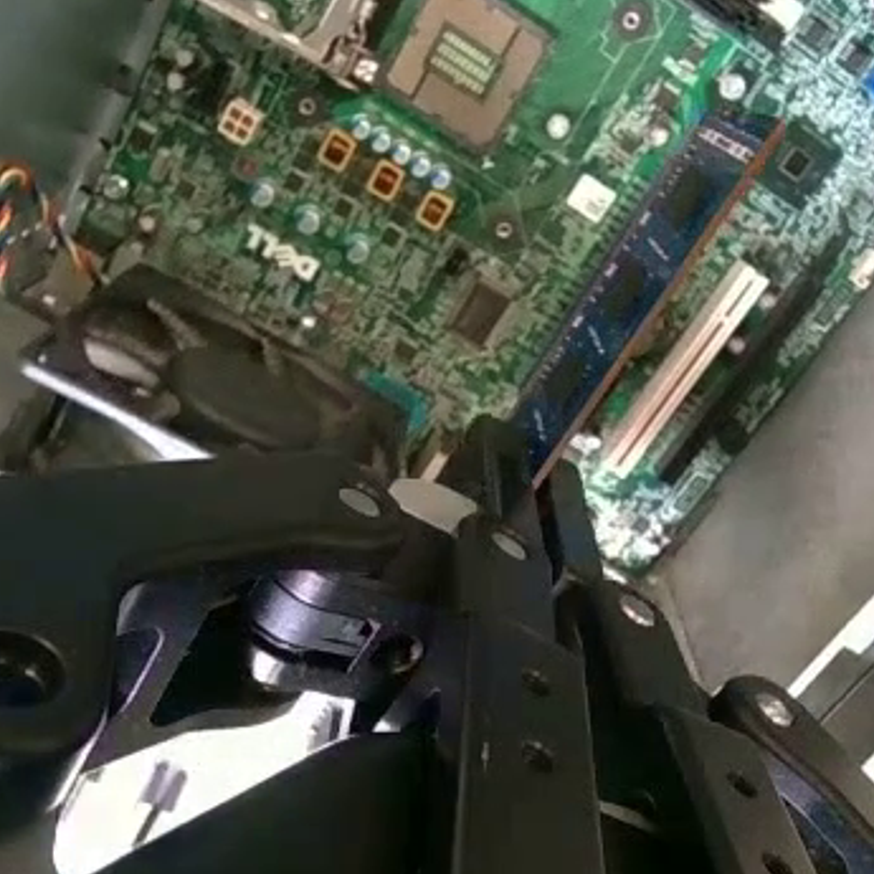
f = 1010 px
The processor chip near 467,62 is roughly 3.8 cm across.
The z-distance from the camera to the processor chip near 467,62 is 31.6 cm.
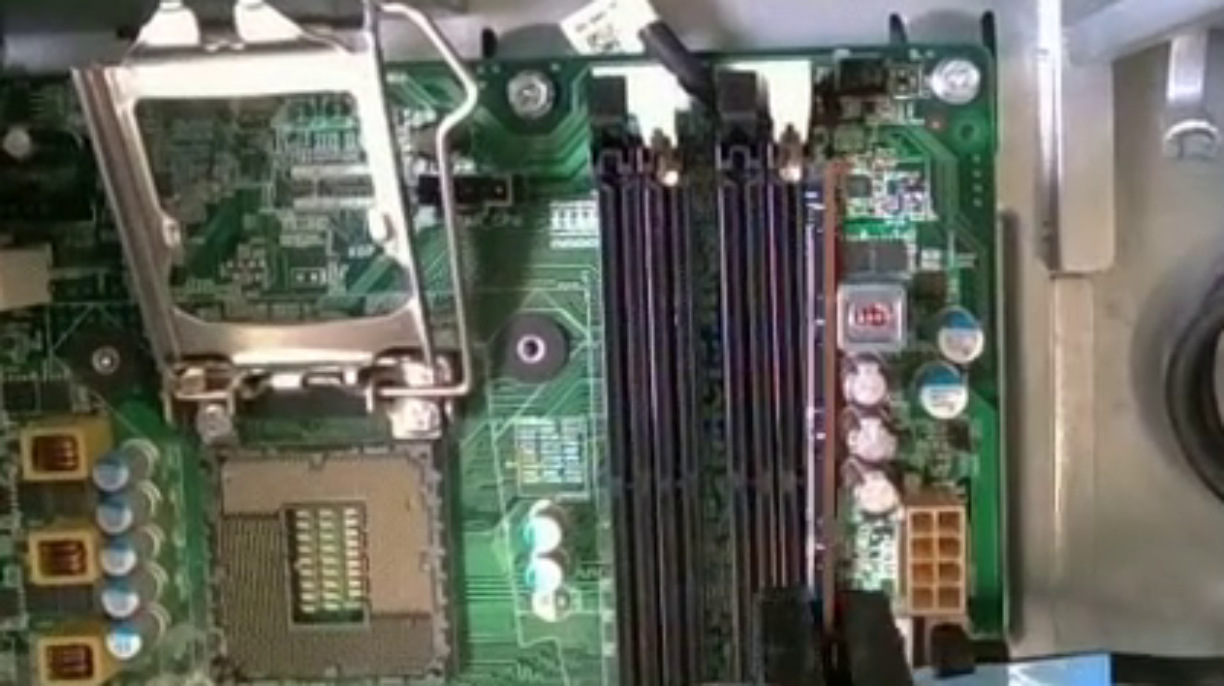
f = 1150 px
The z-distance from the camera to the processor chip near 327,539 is 19.9 cm.
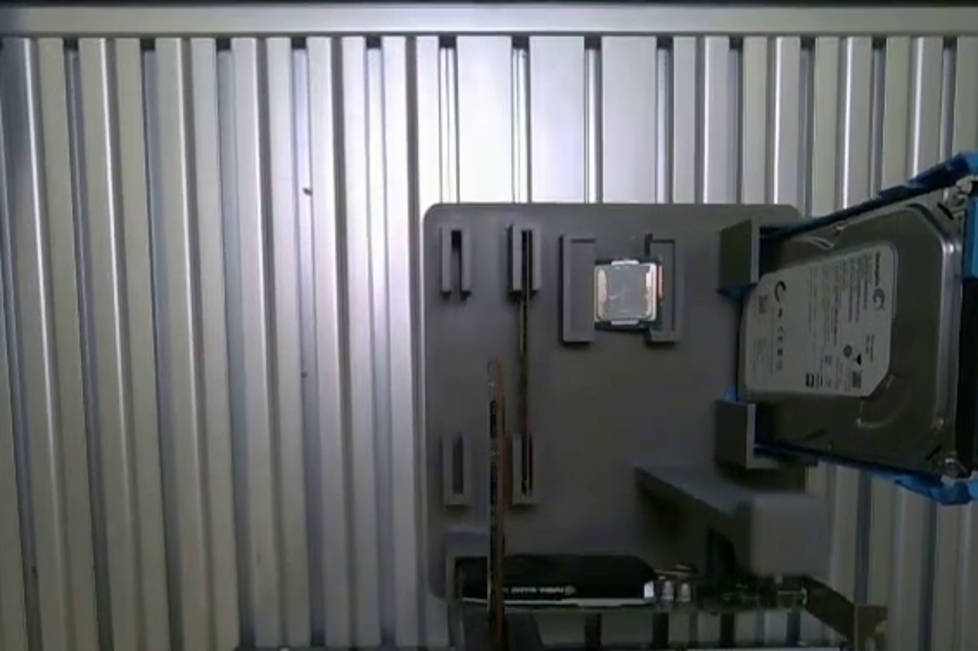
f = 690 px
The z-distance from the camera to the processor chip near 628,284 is 35.9 cm.
